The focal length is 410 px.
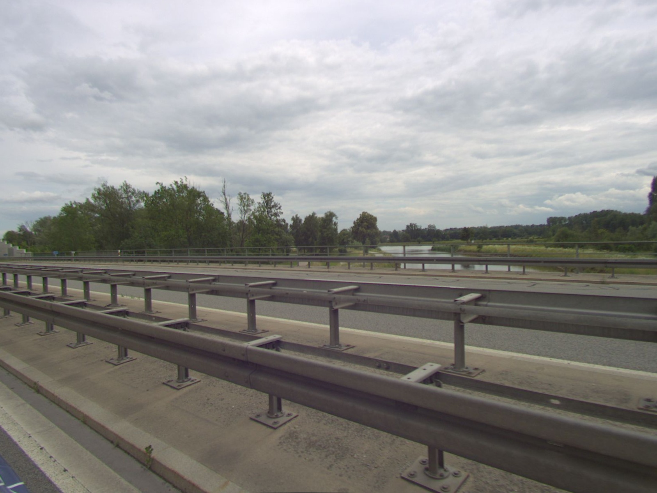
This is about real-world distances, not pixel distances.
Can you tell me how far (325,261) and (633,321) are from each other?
721 inches

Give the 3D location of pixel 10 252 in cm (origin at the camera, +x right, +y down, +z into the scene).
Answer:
(-5598, 100, 6934)

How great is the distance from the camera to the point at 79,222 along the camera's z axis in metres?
71.8

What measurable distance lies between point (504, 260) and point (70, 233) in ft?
243

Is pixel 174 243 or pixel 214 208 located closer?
pixel 214 208

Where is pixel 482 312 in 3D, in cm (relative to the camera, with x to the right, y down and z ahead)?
(121, 51, 332)

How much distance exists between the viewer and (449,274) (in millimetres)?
16839

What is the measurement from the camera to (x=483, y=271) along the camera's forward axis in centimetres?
1726

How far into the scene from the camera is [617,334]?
3.13 meters

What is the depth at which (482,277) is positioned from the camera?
1565cm

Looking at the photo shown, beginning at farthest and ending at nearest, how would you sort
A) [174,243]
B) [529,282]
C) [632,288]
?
1. [174,243]
2. [529,282]
3. [632,288]

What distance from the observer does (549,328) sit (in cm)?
342

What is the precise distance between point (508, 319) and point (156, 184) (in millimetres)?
64413

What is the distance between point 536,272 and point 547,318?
1469 centimetres

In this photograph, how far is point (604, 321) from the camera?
283 cm

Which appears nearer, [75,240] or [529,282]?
[529,282]

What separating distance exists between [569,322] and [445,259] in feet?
47.2

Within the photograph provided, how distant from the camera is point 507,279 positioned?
48.8 ft

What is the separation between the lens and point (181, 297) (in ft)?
32.4

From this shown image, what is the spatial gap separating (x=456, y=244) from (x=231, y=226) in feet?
164

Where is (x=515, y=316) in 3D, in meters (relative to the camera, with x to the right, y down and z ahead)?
(1.40, 0.51, 3.15)

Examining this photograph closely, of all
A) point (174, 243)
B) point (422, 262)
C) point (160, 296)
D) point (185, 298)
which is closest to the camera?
point (185, 298)

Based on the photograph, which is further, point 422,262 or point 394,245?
point 394,245
